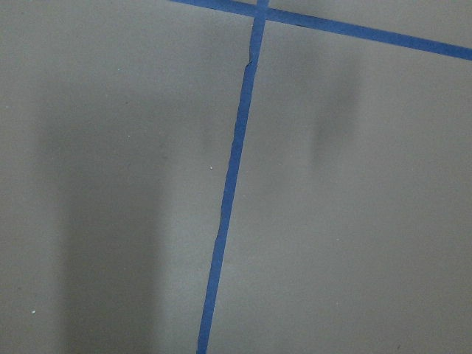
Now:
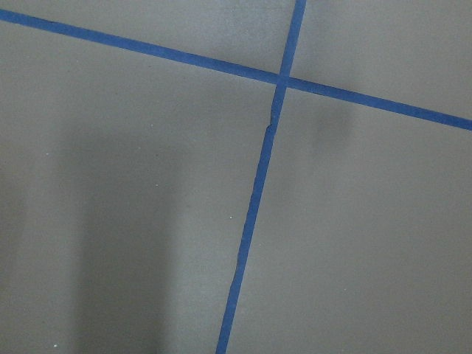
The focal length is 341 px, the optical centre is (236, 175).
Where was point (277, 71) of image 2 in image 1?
[254, 2]
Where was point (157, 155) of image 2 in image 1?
[127, 103]
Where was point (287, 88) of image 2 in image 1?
[267, 21]
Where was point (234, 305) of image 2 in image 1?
[220, 260]
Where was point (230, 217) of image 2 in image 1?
[211, 167]
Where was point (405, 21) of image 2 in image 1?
out of view
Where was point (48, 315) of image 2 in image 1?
[24, 279]
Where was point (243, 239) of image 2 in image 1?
[226, 190]
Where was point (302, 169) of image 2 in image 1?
[287, 111]
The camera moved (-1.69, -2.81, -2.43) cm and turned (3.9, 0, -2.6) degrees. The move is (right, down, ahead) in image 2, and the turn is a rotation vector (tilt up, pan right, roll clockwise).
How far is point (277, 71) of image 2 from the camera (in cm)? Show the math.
In image 1: (254, 2)
Lens distortion: small
With the camera's turn undone = (254, 2) rotated by (-3.9, 0, 2.6) degrees = (261, 31)
Parallax in y = 31 - 71 = -40 px
Pixels from centre = 31 - 175 = -144 px
Depth = (focal length * move down - pixels from centre * move ahead) / parallax = (341 * (-2.81) - (-144) * (-2.43)) / (-40) = (-958.21 - 349.92) / (-40) = -1308.13 / (-40) = 32.7 cm
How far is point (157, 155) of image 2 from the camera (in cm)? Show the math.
In image 1: (127, 103)
Lens distortion: small
With the camera's turn undone = (127, 103) rotated by (-3.9, 0, 2.6) degrees = (131, 122)
Parallax in y = 122 - 155 = -33 px
Pixels from centre = 122 - 175 = -53 px
Depth = (focal length * move down - pixels from centre * move ahead) / parallax = (341 * (-2.81) - (-53) * (-2.43)) / (-33) = (-958.21 - 128.79) / (-33) = -1087 / (-33) = 32.9 cm
